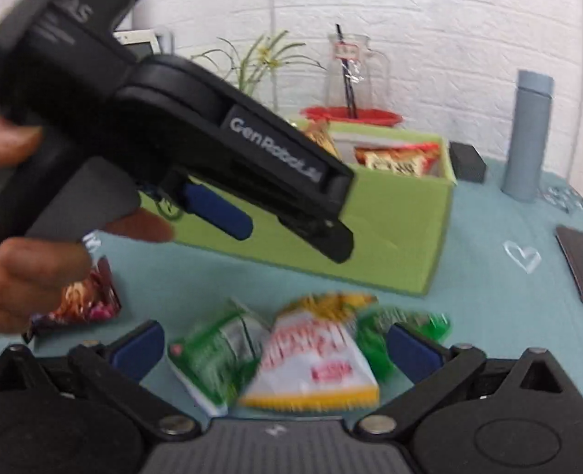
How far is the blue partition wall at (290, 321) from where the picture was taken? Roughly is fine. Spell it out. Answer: Blue partition wall not visible
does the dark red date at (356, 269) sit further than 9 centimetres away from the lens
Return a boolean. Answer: No dark red date visible
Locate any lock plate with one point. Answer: No lock plate in this image
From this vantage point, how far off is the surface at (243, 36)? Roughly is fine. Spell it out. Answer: Sixty-nine centimetres
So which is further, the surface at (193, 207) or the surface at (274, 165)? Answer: The surface at (193, 207)
